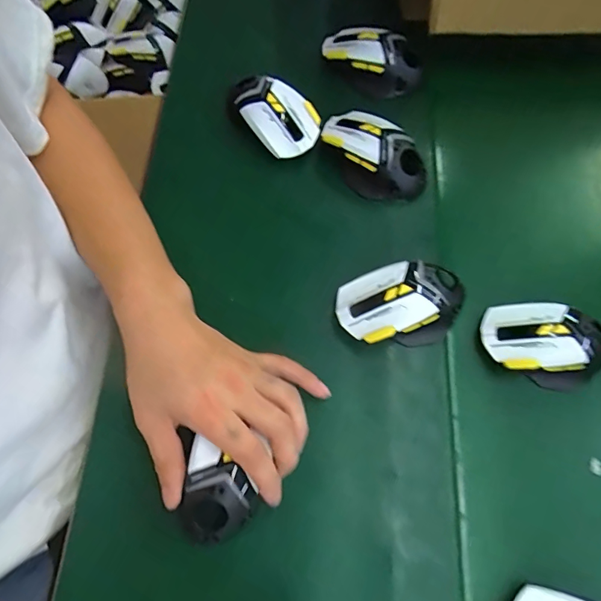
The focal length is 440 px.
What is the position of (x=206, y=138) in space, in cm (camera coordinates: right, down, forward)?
(-10.1, -17.3, 47.1)

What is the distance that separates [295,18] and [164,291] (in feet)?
1.585

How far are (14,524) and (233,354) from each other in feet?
0.667

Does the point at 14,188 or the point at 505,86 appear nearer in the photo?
the point at 14,188

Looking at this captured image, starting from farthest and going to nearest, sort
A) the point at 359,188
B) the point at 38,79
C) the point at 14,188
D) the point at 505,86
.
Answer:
the point at 505,86, the point at 359,188, the point at 38,79, the point at 14,188

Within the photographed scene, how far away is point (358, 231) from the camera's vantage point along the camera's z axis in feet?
1.470

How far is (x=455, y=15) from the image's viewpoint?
1.761ft

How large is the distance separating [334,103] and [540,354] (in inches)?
17.18

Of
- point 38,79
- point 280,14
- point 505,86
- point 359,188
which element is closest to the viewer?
point 38,79

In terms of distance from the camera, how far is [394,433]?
14.41 inches

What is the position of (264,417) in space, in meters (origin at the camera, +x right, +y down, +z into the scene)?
(-0.027, 0.087, 0.326)

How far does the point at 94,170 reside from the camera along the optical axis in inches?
14.70

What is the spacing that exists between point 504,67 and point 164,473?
1.809 feet

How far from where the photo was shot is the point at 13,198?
0.299 m

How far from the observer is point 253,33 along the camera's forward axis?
687mm

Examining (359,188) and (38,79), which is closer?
(38,79)

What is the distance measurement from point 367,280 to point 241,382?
0.461 feet

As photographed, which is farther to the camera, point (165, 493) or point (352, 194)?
point (352, 194)

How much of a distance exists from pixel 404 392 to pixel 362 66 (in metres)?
0.346

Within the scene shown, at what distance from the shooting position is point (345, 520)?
1.124ft

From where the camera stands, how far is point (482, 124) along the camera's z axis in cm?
59.0

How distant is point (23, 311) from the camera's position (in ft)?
1.009

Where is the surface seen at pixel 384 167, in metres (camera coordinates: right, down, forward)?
(0.082, -0.130, 0.429)
